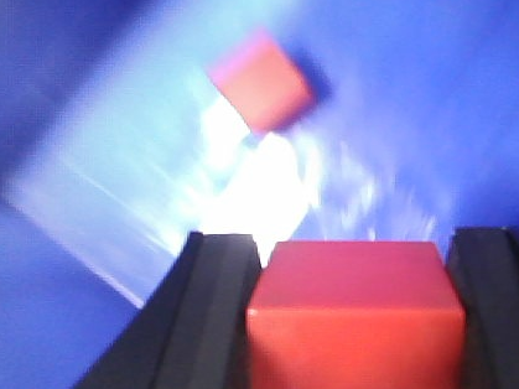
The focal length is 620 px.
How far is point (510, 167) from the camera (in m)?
0.319
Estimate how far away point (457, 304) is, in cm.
9.6
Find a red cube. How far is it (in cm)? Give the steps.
Location: (356, 322)
Edges: (248, 332), (463, 332)
Size in the image = 463 - 248 = 215 px
Actual size: about 3.2 cm
Distance = focal length * actual size / size in the image = 620 * 3.2 / 215 = 9.2 cm
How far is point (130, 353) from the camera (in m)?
0.080
